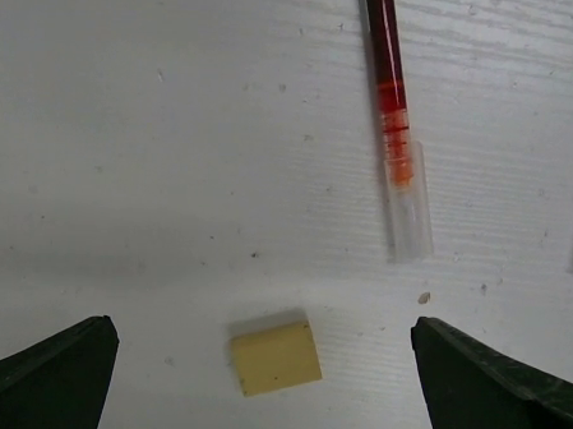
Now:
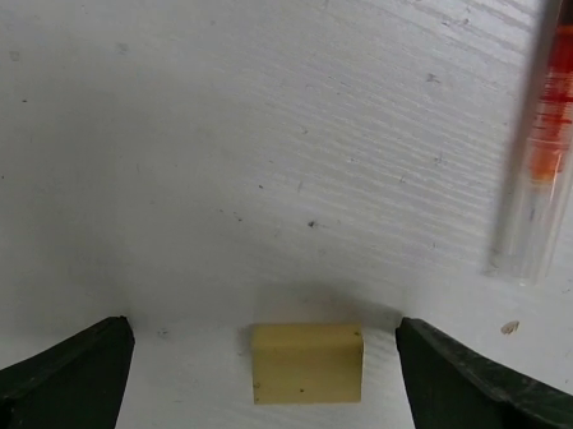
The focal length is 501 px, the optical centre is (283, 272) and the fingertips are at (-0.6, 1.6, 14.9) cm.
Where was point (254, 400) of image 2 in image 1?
[244, 395]
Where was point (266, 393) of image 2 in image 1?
[250, 386]
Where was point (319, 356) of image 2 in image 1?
[282, 348]
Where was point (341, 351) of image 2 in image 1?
[297, 342]
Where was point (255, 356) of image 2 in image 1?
[237, 360]
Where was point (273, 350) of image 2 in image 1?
[248, 351]
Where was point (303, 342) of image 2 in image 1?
[268, 342]
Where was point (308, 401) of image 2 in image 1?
[283, 386]
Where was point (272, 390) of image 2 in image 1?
[253, 382]
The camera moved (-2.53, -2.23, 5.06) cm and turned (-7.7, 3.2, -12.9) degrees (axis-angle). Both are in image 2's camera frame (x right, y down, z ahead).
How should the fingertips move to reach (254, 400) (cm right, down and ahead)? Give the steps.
Same point in image 1: (244, 395)
Lens distortion: small
Without the rotation = (244, 395) rotated by (7.7, -3.2, 12.9) degrees = (198, 312)
Shift in y = 312 - 400 = -88 px
Pixels from centre = 312 - 272 = 40 px
Depth = (focal length * move down - pixels from centre * move ahead) / shift = (501 * (-2.23) - 40 * 5.06) / (-88) = (-1117.23 - 202.4) / (-88) = -1319.63 / (-88) = 15.0 cm
Right of the camera = (x - centre x) * depth / focal length = (254 - 283) * 15.0 / 501 = -0.9 cm
Down from the camera = (y - centre y) * depth / focal length = (400 - 272) * 15.0 / 501 = 3.8 cm
Offset = (right, down, depth) - fingertips = (-0.9, 3.8, 15.0) - (-0.6, 1.6, 14.9) = (-0.3, 2.2, 0.1) cm
Between the fingers? maybe
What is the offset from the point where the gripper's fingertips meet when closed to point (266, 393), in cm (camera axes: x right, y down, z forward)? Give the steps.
Same point in image 1: (250, 386)
Lens distortion: small
Without the rotation = (250, 386) rotated by (7.7, -3.2, 12.9) degrees = (206, 305)
Shift in y = 305 - 393 = -88 px
Pixels from centre = 305 - 272 = 33 px
Depth = (focal length * move down - pixels from centre * move ahead) / shift = (501 * (-2.23) - 33 * 5.06) / (-88) = (-1117.23 - 166.98) / (-88) = -1284.21 / (-88) = 14.6 cm
Right of the camera = (x - centre x) * depth / focal length = (266 - 283) * 14.6 / 501 = -0.5 cm
Down from the camera = (y - centre y) * depth / focal length = (393 - 272) * 14.6 / 501 = 3.5 cm
Offset = (right, down, depth) - fingertips = (-0.5, 3.5, 14.6) - (-0.6, 1.6, 14.9) = (0.1, 1.9, -0.3) cm
Between the fingers? maybe
